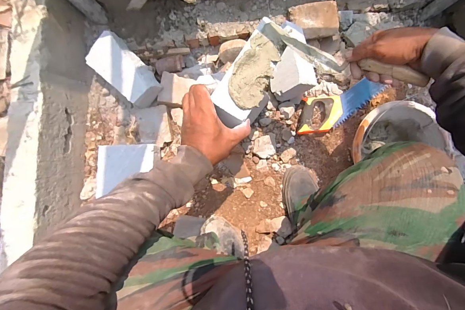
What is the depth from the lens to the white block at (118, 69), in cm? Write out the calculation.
Edges: (93, 43), (156, 98)
Physical size across the line of sight ≈ 23.9 cm
Size in pixels = √((156 − 93)² + (98 − 43)²) = 84 px
Focal length ≈ 250 px
Depth = focal length × physical size / size in pixels = 250 × 23.9 / 84 = 71.1 cm
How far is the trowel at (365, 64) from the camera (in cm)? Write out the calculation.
Edges: (259, 30), (426, 85)
Physical size across the line of sight ≈ 34.8 cm
Size in pixels = √((426 − 259)² + (85 − 30)²) = 176 px
Depth = focal length × physical size / size in pixels = 250 × 34.8 / 176 = 49.4 cm
